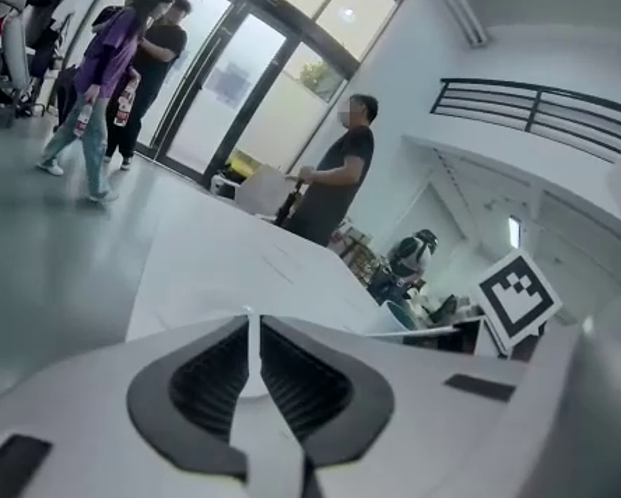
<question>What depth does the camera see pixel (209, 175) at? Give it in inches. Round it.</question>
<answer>98 in</answer>
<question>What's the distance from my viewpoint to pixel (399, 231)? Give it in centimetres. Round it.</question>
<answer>418 cm</answer>
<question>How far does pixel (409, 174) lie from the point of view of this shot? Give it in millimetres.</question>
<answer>3493 mm</answer>
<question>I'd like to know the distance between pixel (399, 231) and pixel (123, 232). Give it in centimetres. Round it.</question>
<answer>433 cm</answer>
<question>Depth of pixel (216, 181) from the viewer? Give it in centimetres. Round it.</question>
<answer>254 cm</answer>
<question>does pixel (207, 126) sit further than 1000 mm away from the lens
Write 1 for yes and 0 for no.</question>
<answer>1</answer>
